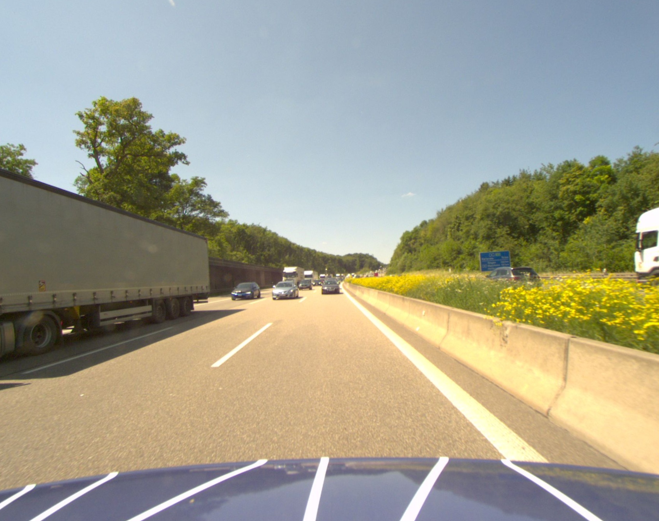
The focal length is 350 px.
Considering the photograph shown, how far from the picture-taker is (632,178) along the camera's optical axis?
1515 inches

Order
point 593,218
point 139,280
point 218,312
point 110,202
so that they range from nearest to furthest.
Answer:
1. point 139,280
2. point 218,312
3. point 110,202
4. point 593,218

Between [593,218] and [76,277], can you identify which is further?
[593,218]

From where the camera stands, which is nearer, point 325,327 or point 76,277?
point 76,277

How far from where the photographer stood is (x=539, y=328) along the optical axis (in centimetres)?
420

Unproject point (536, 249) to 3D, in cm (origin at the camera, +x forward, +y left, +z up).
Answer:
(5761, -3346, 169)

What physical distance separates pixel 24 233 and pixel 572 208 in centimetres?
6217

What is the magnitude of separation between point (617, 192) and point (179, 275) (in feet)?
148

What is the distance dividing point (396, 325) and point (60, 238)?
9673mm

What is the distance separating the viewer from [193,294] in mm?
16897

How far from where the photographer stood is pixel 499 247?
215 ft

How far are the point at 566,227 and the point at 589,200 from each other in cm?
543

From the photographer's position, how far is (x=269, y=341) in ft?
30.4

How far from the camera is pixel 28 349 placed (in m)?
7.61

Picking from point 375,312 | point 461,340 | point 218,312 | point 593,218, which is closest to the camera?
point 461,340

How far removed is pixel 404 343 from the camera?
854 centimetres

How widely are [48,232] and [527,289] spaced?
10629 millimetres

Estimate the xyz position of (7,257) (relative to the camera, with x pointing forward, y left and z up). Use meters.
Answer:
(7.26, 6.69, 0.04)

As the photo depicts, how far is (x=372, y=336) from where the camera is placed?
9.77 m

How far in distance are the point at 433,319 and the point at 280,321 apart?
7241mm

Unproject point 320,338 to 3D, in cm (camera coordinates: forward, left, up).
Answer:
(973, 25, -219)

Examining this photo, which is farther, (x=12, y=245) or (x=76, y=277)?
(x=76, y=277)

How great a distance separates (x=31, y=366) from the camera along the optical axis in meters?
7.46
